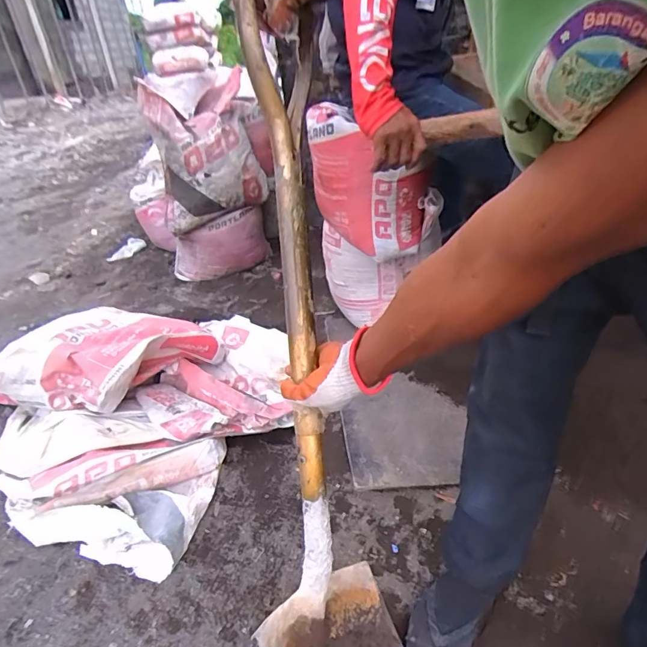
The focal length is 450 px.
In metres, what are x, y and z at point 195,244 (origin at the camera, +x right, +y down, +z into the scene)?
(-0.459, -0.263, 1.672)

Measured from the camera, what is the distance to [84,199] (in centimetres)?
259.4

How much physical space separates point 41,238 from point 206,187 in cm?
111.5

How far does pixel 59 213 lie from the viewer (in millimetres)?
2409

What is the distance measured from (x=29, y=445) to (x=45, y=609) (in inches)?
12.70

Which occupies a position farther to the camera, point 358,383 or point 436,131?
point 436,131

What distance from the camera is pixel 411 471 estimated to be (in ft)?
2.978

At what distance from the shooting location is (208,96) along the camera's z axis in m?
1.604

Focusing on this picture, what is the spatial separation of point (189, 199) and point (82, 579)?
1.119 meters

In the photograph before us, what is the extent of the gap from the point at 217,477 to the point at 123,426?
0.790 ft

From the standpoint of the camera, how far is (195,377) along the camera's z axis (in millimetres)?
1100

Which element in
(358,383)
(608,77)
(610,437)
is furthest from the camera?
(610,437)

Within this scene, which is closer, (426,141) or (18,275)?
(426,141)

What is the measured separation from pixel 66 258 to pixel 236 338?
1101mm

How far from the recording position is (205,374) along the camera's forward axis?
1079mm

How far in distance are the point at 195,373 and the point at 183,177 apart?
0.720 m

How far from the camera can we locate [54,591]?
0.744 meters

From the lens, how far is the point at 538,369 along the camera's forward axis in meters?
0.494

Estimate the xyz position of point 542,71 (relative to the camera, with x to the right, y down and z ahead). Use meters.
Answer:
(0.085, -0.095, 0.188)

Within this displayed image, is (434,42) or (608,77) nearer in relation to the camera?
(608,77)

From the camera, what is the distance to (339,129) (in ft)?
3.411

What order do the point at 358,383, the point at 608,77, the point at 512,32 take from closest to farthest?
the point at 608,77 → the point at 512,32 → the point at 358,383

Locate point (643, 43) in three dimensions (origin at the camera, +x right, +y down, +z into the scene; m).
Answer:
(0.103, -0.088, 0.157)
